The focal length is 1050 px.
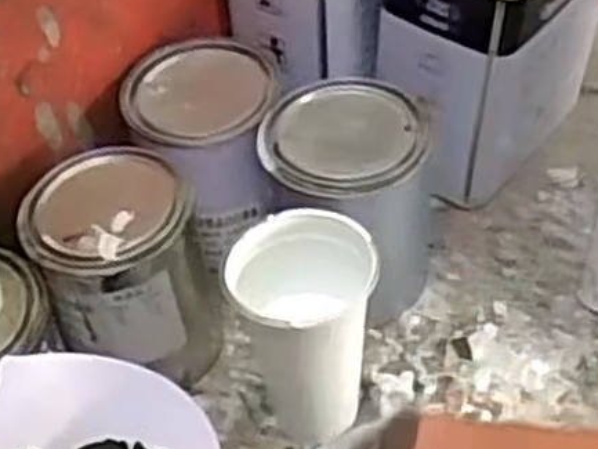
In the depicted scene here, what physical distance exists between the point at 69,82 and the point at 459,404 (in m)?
0.32

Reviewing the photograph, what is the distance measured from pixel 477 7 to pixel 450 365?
0.23m

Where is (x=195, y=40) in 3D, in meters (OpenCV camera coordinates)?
(-0.072, -0.126, 0.727)

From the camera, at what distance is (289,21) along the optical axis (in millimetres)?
743

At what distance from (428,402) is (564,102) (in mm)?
310

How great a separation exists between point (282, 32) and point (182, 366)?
0.816 ft

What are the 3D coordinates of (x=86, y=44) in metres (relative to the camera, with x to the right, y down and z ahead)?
(-0.138, -0.116, 0.677)

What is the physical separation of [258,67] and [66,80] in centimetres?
13.3

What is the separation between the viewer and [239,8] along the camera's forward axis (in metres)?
0.75

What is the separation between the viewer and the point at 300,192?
0.63 meters

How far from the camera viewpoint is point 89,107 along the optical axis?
2.291 feet

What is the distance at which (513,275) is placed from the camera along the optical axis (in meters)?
0.73

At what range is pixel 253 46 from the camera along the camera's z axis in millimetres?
760

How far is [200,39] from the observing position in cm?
72.7

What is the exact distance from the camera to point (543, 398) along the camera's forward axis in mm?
658

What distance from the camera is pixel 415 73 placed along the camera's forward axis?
2.414 feet

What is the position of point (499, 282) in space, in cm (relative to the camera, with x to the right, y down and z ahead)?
(13.7, 4.0, 72.8)
